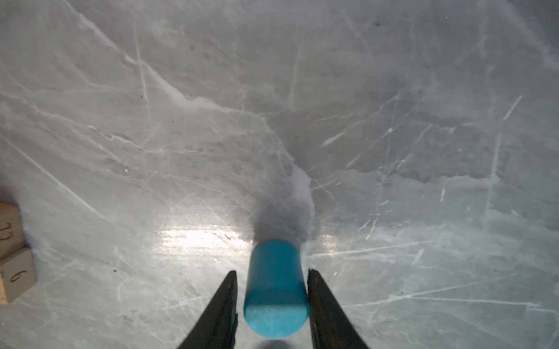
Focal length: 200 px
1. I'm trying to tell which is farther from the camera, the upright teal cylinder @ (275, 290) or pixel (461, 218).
pixel (461, 218)
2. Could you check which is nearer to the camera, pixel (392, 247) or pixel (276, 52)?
pixel (276, 52)
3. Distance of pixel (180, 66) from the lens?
about 0.088 m
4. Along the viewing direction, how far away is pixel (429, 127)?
about 0.095 m
